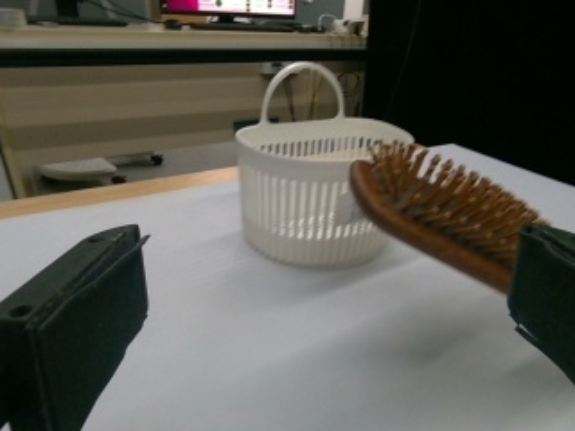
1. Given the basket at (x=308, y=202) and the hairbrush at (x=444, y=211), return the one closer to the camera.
The hairbrush is closer to the camera.
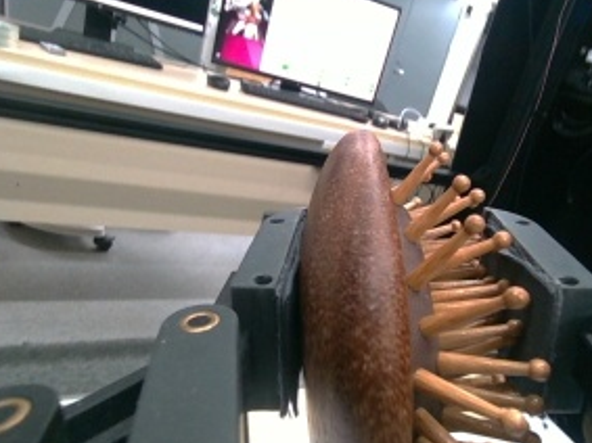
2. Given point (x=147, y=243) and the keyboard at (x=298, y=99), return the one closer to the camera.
The keyboard at (x=298, y=99) is closer to the camera.
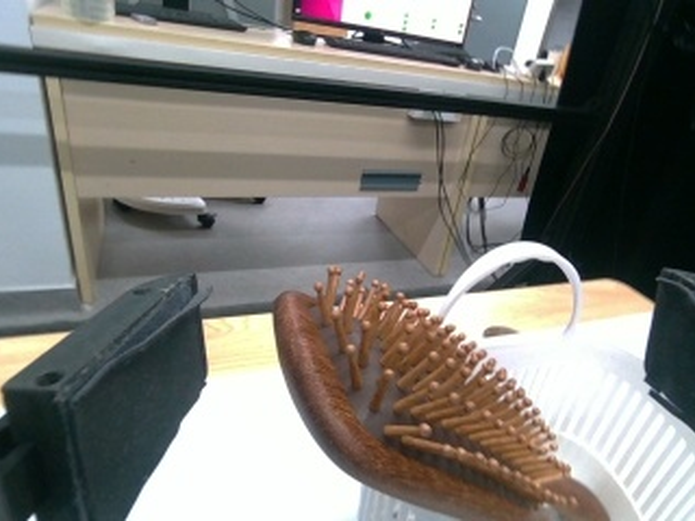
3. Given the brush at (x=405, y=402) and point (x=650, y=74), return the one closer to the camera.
The brush at (x=405, y=402) is closer to the camera.
